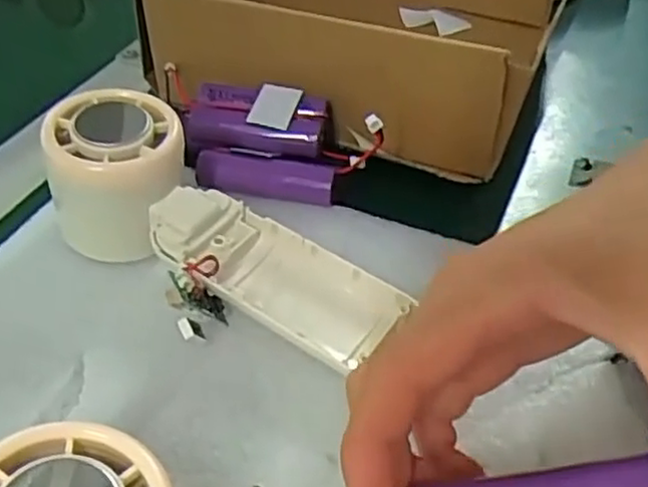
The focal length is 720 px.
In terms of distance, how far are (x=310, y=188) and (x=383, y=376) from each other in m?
0.168

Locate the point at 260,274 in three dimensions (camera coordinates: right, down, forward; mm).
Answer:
(-26, 13, 295)

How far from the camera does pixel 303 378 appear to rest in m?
0.268

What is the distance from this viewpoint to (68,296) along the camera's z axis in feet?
0.958

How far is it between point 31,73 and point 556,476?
1.982 feet

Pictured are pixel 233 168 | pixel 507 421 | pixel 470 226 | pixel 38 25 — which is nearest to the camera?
pixel 507 421

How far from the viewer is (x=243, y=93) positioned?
14.12 inches

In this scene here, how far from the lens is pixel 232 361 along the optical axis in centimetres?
27.0

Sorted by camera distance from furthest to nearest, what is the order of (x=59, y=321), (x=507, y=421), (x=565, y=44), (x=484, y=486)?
(x=565, y=44) > (x=59, y=321) > (x=507, y=421) > (x=484, y=486)

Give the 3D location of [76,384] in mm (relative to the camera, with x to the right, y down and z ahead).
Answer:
(-91, 52, 264)

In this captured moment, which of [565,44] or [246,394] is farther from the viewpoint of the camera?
[565,44]

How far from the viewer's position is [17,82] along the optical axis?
656mm

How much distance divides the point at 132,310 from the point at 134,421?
5.6 cm

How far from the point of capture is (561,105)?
44.1 centimetres

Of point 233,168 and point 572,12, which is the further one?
point 572,12

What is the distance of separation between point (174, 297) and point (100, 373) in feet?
0.143

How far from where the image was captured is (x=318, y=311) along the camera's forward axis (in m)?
0.283

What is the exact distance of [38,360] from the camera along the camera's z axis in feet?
0.882

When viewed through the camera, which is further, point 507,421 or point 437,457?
point 507,421

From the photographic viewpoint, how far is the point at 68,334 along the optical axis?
27.8 cm

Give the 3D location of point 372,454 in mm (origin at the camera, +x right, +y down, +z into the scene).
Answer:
(12, 51, 173)

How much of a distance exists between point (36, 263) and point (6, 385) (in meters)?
0.059

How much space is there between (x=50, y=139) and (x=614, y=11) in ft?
1.502
